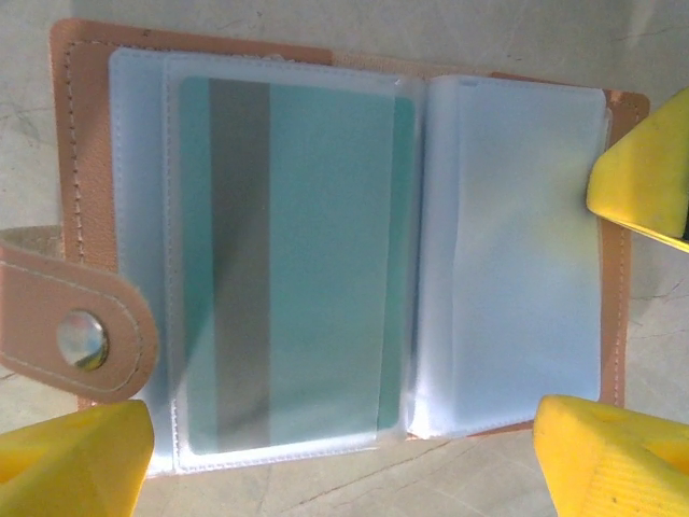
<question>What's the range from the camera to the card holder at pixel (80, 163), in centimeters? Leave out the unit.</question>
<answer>8.8</answer>
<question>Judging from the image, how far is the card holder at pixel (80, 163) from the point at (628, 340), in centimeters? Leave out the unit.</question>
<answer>17.4</answer>
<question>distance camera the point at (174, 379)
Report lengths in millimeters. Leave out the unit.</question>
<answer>96</answer>
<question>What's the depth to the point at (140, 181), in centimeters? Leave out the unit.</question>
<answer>8.8</answer>
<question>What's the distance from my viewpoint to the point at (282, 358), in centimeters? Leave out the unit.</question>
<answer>10.1</answer>
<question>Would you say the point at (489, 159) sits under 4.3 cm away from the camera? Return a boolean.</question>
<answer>false</answer>
